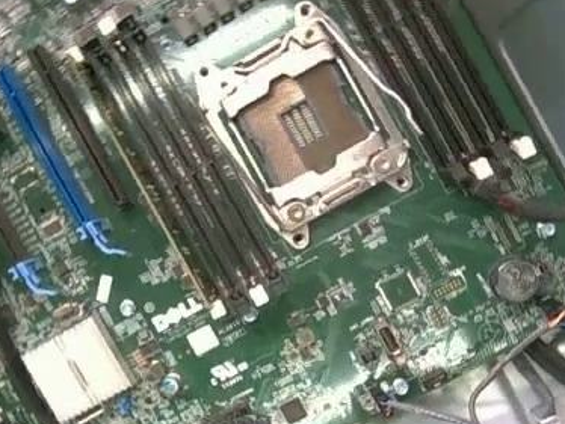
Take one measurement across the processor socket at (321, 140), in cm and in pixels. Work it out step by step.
Real size ≈ 8.3 cm
Opposite edges: (264, 47), (355, 195)
Size in pixels = sqrt((355 - 264)^2 + (195 - 47)^2) = 174 px
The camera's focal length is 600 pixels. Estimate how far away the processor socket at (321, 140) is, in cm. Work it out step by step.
Distance = focal length * real size / size in pixels = 600 * 8.3 / 174 = 28.6 cm
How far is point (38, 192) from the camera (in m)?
0.31
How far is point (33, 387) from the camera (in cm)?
31.3
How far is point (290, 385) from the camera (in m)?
0.30
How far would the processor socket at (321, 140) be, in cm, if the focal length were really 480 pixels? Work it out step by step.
Distance = focal length * real size / size in pixels = 480 * 8.3 / 174 = 22.9 cm
